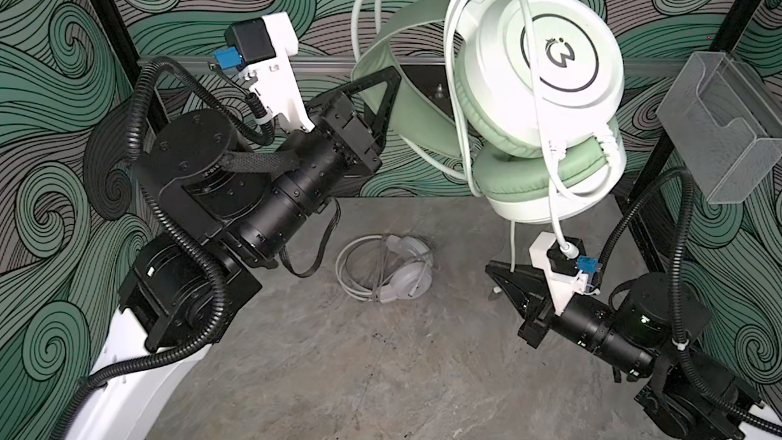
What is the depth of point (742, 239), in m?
0.92
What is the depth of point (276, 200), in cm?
35.9
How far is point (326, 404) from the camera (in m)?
0.89
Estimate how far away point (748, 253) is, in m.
0.90
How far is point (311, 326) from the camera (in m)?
1.00
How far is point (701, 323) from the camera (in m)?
0.42
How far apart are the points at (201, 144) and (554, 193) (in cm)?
22.0
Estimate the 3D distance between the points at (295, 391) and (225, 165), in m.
0.71
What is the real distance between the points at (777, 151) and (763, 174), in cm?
4.6
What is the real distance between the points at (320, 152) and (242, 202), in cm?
8.3
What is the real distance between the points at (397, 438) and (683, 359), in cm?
55.8
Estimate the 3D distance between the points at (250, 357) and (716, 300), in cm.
99.0
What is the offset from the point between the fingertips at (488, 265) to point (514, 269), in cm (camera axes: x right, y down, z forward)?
2.5, 0.3, -2.9
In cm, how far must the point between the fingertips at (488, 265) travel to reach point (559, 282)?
12.1
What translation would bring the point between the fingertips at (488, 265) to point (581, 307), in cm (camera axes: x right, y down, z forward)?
9.0, 4.3, -7.3
